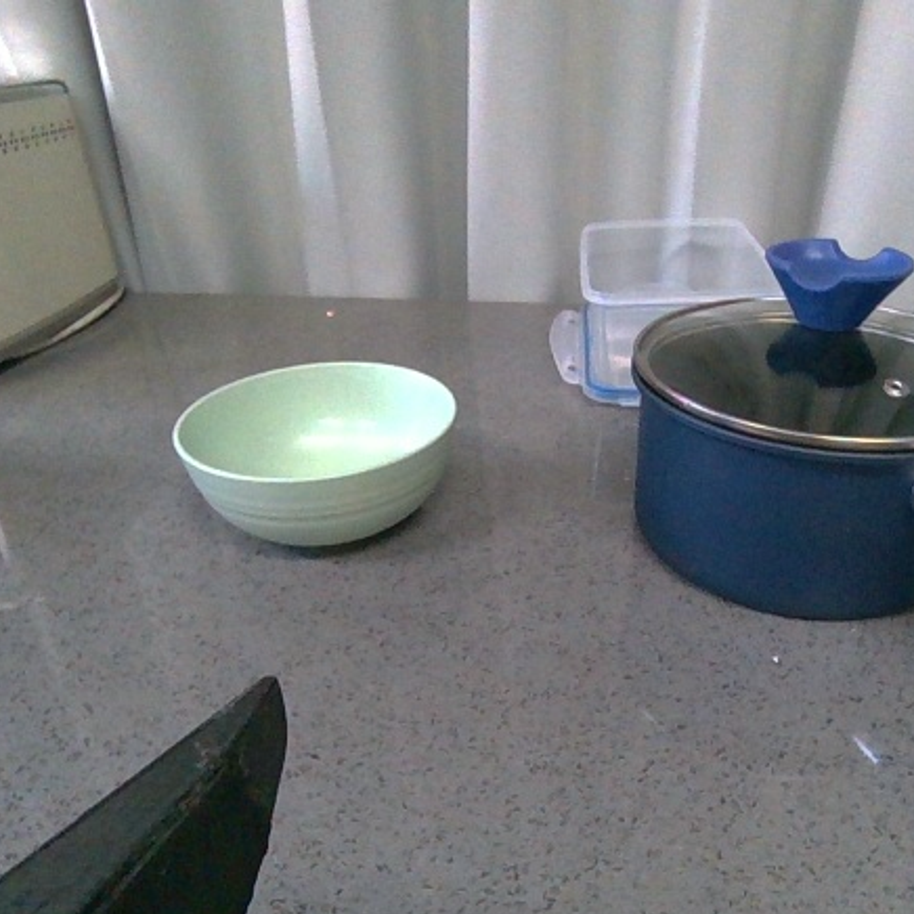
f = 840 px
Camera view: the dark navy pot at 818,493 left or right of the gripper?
Right
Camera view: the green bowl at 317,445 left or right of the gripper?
Left
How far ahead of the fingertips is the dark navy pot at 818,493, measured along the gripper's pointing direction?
Approximately 21.0 cm
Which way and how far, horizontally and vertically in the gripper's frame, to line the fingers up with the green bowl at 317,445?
13.8 cm left, 13.3 cm down
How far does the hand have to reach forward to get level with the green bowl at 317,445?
Approximately 35.1 cm
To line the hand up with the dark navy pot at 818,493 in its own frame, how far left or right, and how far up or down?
9.8 cm right, 8.7 cm down
